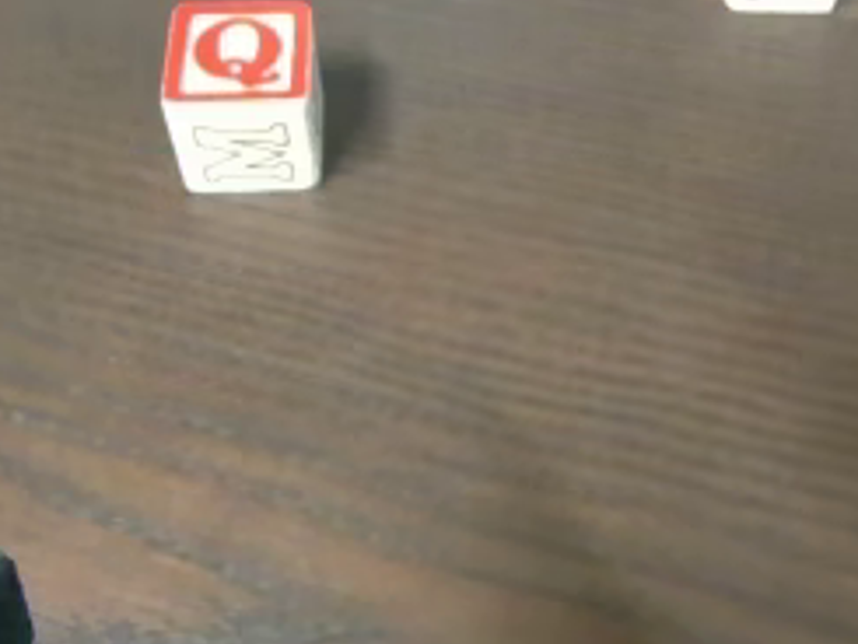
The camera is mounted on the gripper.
how wide would u say the cube at (x=239, y=96) is
3.2 centimetres.

Tell me the distance from the camera to the cube at (x=239, y=96).
23.4 centimetres.

